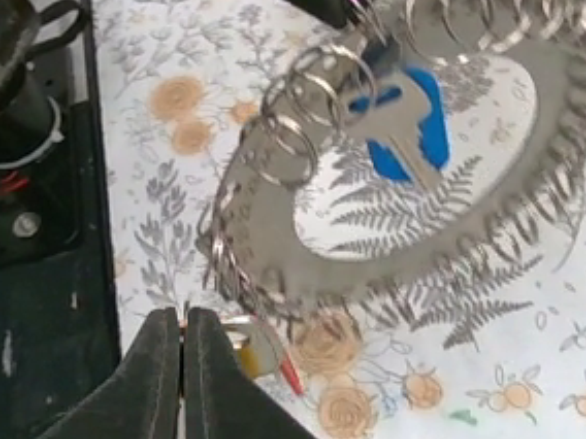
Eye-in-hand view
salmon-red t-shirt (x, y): salmon-red t-shirt not found
pixel of the blue key: (395, 120)
farthest of the point at (310, 102) and the point at (108, 295): the point at (108, 295)
